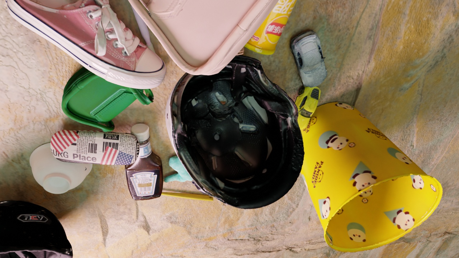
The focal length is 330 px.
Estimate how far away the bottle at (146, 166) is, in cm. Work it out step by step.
Opposite edges: (139, 123), (146, 199)
True size: about 16.6 cm
Size in pixels = sqrt((146 - 139)^2 + (199 - 123)^2) = 76 px
Distance from the camera = focal length * true size / size in pixels = 330 * 16.6 / 76 = 72.1 cm
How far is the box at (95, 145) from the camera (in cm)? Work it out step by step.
Opposite edges: (50, 144), (139, 149)
True size: about 17.1 cm
Size in pixels = sqrt((139 - 50)^2 + (149 - 144)^2) = 89 px
Distance from the camera = focal length * true size / size in pixels = 330 * 17.1 / 89 = 63.4 cm
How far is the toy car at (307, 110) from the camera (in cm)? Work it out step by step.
Opposite edges: (317, 86), (300, 128)
True size: about 9.7 cm
Size in pixels = sqrt((317 - 300)^2 + (128 - 86)^2) = 45 px
Distance from the camera = focal length * true size / size in pixels = 330 * 9.7 / 45 = 71.1 cm
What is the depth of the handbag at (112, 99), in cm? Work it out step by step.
Opposite edges: (70, 77), (150, 103)
True size: about 14.7 cm
Size in pixels = sqrt((150 - 70)^2 + (103 - 77)^2) = 84 px
Distance from the camera = focal length * true size / size in pixels = 330 * 14.7 / 84 = 57.8 cm
